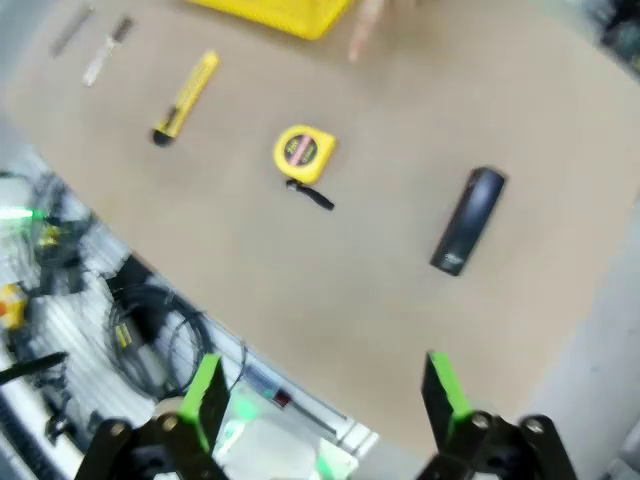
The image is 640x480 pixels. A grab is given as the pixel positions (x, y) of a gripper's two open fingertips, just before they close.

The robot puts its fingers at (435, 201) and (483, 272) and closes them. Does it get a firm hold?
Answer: Yes

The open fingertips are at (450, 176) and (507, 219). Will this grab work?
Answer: Yes

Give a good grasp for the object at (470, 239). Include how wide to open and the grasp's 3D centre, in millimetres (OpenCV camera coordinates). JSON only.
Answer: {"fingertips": [[445, 212], [488, 235]], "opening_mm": 52, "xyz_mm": [151, -27, 355]}

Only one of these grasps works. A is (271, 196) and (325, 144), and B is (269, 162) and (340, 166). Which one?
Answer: B

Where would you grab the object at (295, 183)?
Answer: [[270, 162], [335, 170]]

